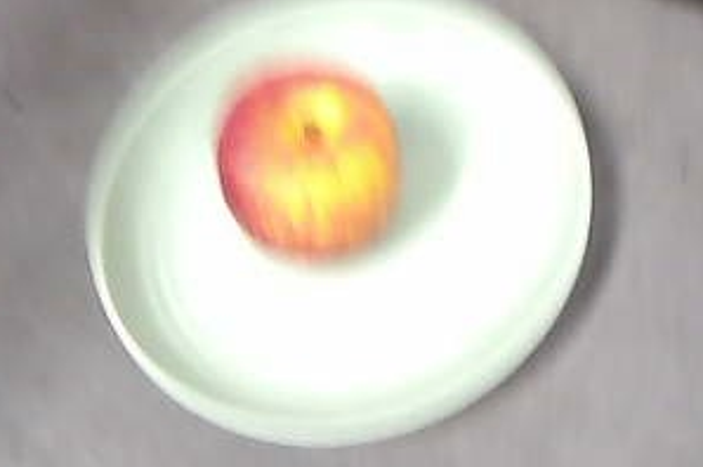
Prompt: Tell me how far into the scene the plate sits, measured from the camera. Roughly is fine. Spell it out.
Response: four hundred fourteen millimetres

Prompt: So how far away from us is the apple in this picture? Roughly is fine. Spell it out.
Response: three hundred seventy-five millimetres

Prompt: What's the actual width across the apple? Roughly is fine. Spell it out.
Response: sixty-six millimetres

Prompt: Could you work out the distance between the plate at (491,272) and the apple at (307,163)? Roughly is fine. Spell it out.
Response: eighty-eight millimetres

